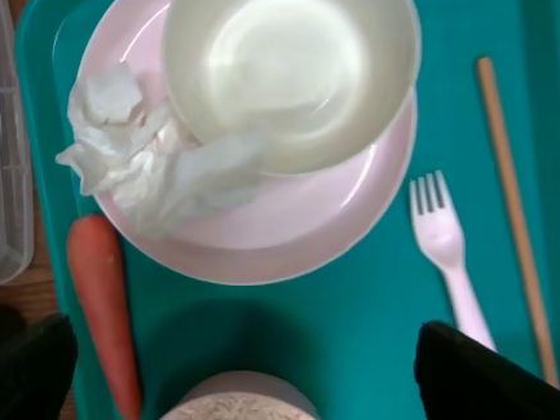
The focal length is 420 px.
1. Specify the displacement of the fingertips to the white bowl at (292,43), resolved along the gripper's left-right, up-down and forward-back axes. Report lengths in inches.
right: 1.0 inches, up: 1.7 inches and forward: 6.9 inches
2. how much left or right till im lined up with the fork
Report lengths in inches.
right: 4.3 inches
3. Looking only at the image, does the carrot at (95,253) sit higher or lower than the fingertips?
higher
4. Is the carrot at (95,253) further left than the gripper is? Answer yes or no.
yes
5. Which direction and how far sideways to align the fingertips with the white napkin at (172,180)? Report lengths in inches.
left: 1.3 inches
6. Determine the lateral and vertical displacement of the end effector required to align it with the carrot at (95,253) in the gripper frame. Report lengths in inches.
left: 3.3 inches and down: 2.5 inches
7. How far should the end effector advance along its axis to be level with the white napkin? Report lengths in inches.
4.0 inches
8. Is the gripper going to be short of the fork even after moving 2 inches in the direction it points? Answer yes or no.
yes
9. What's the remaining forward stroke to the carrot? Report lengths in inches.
4.9 inches
